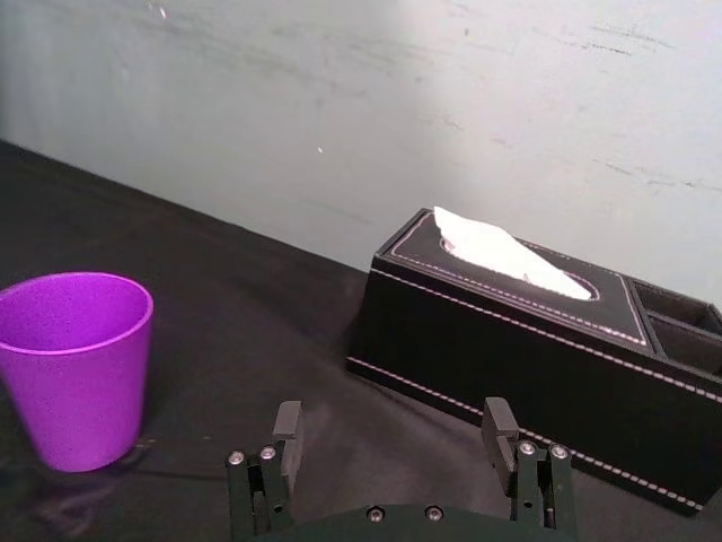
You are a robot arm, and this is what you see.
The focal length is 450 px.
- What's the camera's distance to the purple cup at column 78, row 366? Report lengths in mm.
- I'd estimate 176 mm.
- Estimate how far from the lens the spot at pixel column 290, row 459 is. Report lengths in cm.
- Roughly 15.4 cm from the viewpoint.
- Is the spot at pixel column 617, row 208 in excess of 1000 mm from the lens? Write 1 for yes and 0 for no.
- 0
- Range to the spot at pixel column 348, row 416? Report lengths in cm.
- Close to 28.6 cm.
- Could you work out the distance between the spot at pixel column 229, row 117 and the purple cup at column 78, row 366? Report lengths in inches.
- About 26.1 in, straight-line.
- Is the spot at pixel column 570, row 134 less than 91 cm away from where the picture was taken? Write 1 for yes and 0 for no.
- 1
